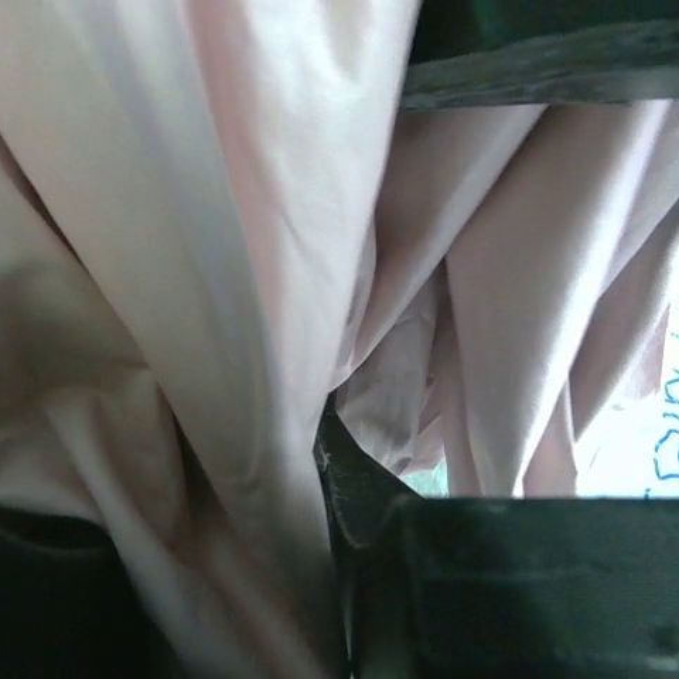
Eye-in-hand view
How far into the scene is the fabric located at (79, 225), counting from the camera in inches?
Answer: Maybe 2.8 inches.
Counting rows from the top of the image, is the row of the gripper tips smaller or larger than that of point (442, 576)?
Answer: The row number is smaller for the gripper tips.
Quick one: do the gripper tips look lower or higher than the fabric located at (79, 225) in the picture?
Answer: The gripper tips are lower in the picture.
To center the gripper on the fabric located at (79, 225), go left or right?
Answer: Left, that's it.
